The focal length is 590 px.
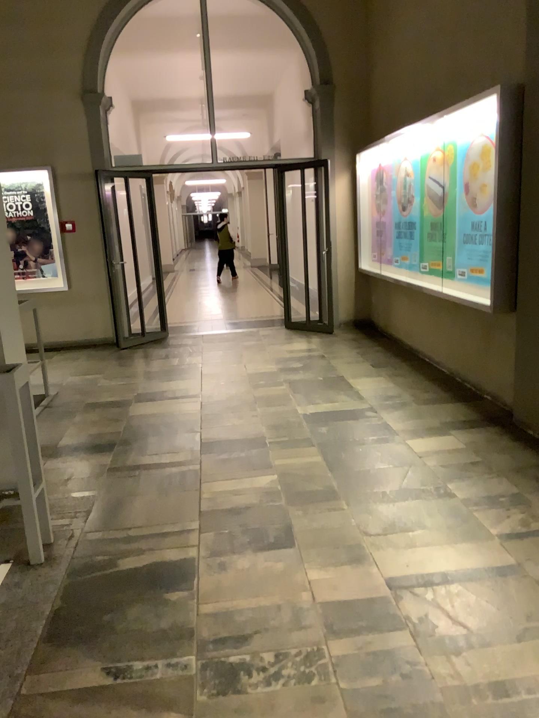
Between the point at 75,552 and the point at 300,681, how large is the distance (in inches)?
51.1

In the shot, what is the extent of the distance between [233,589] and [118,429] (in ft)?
7.20

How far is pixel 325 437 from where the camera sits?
13.1 feet

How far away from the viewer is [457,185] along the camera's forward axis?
4809mm

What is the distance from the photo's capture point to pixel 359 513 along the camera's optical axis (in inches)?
116

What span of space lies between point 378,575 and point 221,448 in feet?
5.44

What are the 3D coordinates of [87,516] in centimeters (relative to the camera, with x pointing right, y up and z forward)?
(-94, -85, 306)

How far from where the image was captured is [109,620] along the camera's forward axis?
7.42 feet

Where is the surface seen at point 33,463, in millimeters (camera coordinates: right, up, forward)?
(-1060, -505, 2682)

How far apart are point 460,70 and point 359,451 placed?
10.1 feet

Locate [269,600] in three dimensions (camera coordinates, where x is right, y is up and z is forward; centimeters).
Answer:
(0, -98, 232)

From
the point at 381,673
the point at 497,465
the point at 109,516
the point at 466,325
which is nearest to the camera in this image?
the point at 381,673

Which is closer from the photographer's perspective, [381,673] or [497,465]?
[381,673]

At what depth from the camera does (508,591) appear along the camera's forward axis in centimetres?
227

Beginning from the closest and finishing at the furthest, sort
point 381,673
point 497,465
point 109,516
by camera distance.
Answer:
point 381,673 → point 109,516 → point 497,465

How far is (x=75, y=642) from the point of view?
2.15 meters

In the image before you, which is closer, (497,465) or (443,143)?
(497,465)

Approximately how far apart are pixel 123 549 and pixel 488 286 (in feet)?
9.60

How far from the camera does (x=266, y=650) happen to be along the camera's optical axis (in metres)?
2.05

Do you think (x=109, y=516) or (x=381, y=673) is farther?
(x=109, y=516)

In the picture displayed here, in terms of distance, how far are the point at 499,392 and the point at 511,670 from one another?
257 cm

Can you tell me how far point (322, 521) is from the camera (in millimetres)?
2893

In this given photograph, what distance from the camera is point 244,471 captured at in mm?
3527
